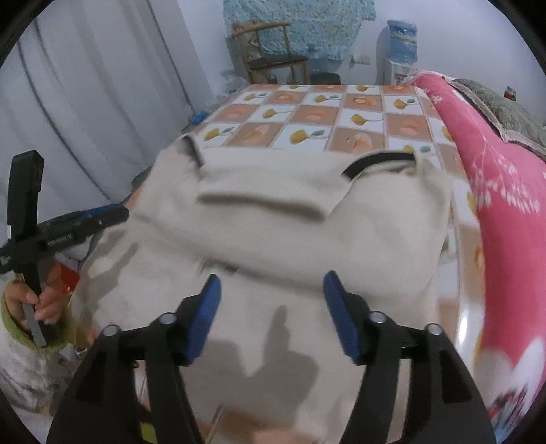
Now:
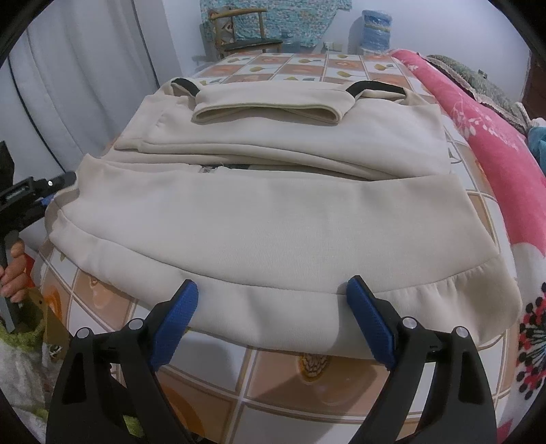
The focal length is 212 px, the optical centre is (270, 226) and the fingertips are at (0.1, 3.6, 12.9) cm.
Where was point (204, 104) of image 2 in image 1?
[205, 183]
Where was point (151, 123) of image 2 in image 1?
[162, 196]
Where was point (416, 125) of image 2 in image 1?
[416, 209]
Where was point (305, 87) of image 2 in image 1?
[301, 168]
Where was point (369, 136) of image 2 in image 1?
[349, 248]
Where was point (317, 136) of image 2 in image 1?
[302, 242]
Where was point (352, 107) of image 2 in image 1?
[345, 196]
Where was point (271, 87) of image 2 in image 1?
[265, 168]
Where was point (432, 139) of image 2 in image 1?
[428, 233]
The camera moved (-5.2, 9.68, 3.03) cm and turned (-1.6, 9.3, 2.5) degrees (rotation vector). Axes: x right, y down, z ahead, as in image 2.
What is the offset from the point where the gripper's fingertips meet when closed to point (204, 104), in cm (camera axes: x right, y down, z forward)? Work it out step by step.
In image 1: (205, 183)
Lens distortion: too large to triangulate
Estimated depth ~ 23.2 cm
Right of the camera ~ -8.5 cm
Down from the camera ~ -15.8 cm
From the fingertips = (right, down, depth) - fingertips = (-8.5, -15.8, 23.2) - (0.1, 3.6, 12.9) = (-8.6, -19.4, 10.3) cm
If I closed now, would that point be between the fingertips? no
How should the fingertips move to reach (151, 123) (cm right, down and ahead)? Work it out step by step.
In image 1: (162, 196)
Lens distortion: too large to triangulate
Estimated depth ~ 23.6 cm
Right of the camera ~ -16.5 cm
Down from the camera ~ -14.4 cm
From the fingertips = (right, down, depth) - fingertips = (-16.5, -14.4, 23.6) - (0.1, 3.6, 12.9) = (-16.6, -18.0, 10.7) cm
If I closed now, would that point be between the fingertips? no
